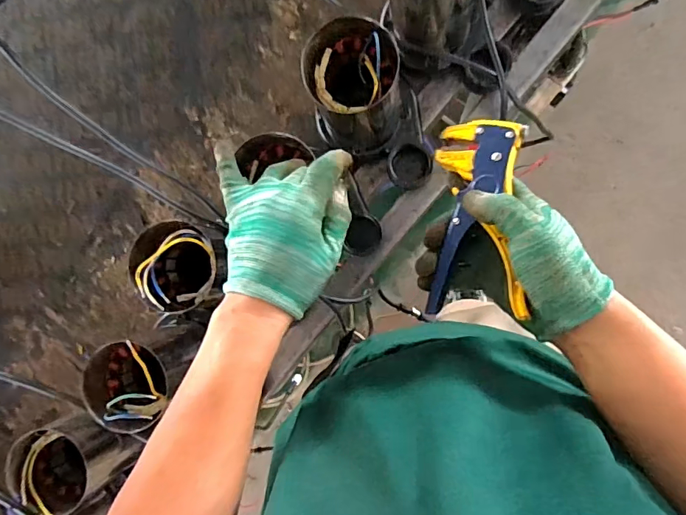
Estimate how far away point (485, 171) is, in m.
0.385
